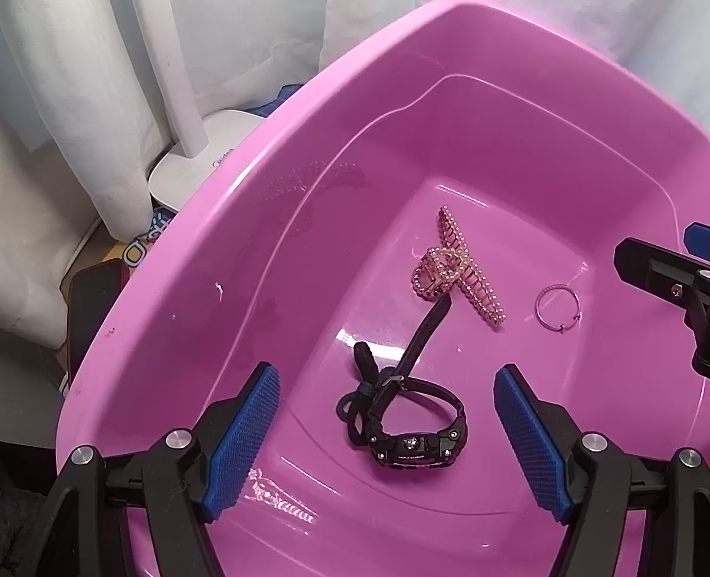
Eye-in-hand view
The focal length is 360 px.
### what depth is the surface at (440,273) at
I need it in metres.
Depth: 0.264 m.

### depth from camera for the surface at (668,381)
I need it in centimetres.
Around 15.2 cm.

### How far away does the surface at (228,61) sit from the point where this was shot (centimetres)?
Maybe 28.8 cm.

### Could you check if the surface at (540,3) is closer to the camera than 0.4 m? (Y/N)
Y.

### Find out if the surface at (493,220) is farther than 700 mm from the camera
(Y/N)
N.

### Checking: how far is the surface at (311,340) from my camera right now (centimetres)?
25.0 cm, roughly.

